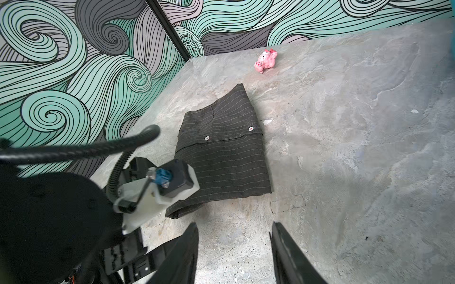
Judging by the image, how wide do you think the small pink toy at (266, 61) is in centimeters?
5.0

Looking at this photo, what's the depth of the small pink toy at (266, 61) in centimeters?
46.1

